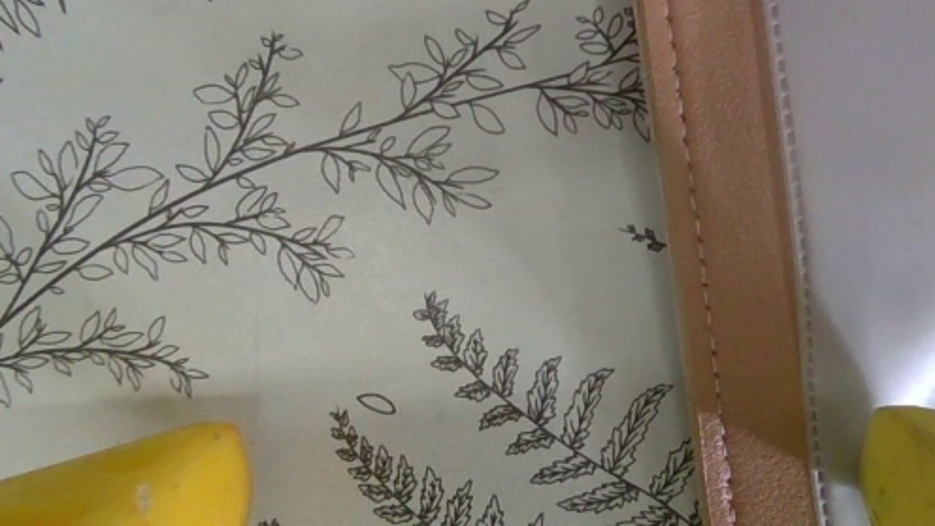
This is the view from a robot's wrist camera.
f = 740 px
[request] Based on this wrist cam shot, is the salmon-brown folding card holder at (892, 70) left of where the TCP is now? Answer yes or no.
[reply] no
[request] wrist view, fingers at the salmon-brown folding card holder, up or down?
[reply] up
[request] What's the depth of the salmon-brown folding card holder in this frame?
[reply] ~9.5 centimetres
